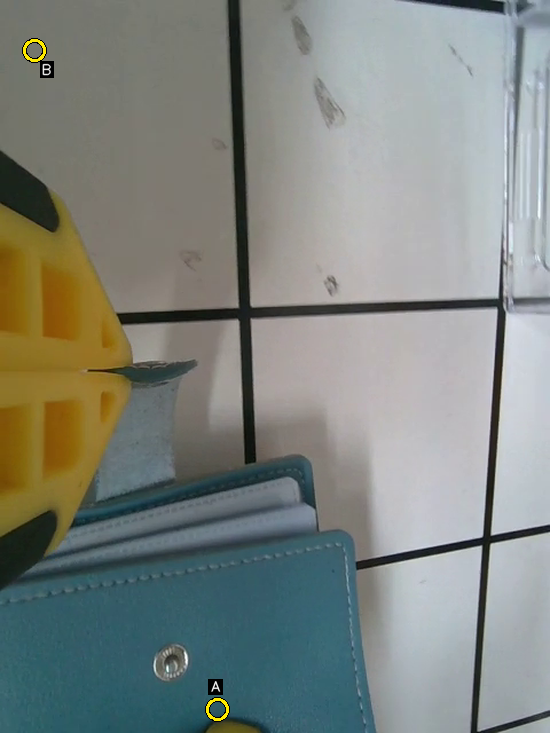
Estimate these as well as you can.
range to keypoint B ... 12.2cm
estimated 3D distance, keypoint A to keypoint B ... 18.4cm
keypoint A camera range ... 11.9cm
